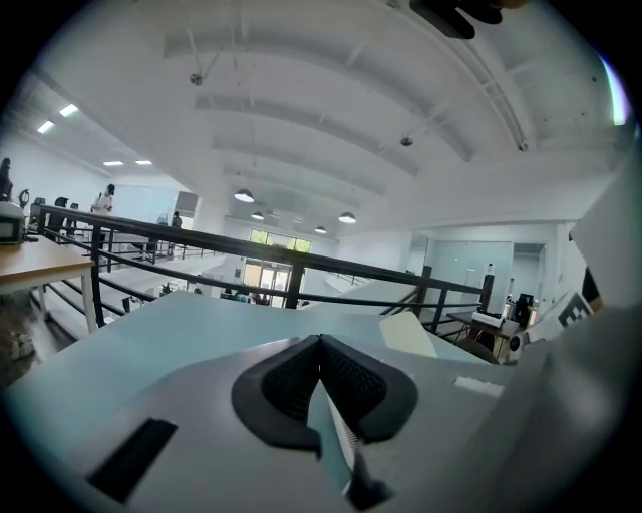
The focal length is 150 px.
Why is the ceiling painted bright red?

It isn't red; it's white.

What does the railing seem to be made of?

Metal, painted black

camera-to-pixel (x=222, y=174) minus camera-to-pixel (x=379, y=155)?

Approximately 155 centimetres.

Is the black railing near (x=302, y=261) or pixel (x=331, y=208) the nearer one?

The black railing near (x=302, y=261).

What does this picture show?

A wide-angle view from a gripper with dark fingers over a pale surface, looking past a black railing into a large white room with hanging lamps and desks.

